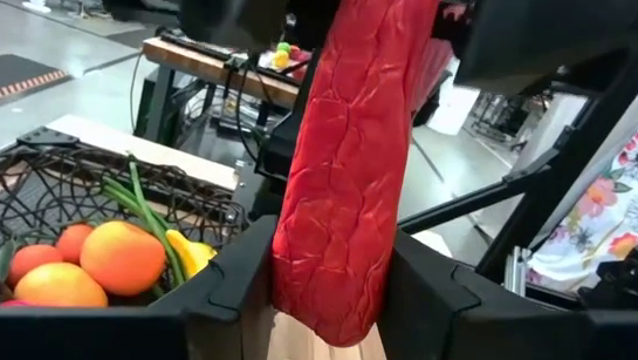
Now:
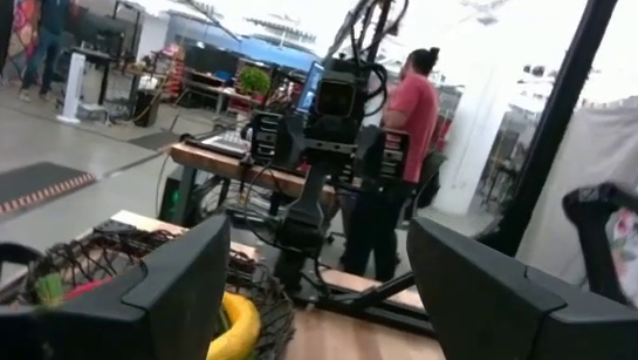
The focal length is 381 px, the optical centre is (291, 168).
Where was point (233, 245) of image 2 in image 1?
[207, 167]
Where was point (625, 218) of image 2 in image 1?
[630, 149]
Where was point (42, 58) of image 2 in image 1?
out of view
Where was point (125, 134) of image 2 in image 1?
[103, 28]
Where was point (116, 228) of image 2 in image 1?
[51, 139]
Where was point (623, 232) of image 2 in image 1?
[623, 163]
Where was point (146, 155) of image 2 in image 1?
[128, 53]
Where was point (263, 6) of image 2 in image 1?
out of view
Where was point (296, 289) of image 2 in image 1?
hidden
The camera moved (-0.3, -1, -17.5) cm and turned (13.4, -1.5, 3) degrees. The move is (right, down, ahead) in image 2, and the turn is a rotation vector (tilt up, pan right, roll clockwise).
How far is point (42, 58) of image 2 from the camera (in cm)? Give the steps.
Same point in image 1: out of view, so can't triangulate
Depth ≈ 521.1 cm
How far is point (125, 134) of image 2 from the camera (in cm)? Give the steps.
Same point in image 1: (103, 28)
Lens distortion: small
Corrected for the turn = (103, 28) rotated by (-13.4, 1.5, -3) degrees = (120, 133)
Parallax in x = 120 - 125 = -5 px, too small to triangulate
Depth ≈ 516.6 cm
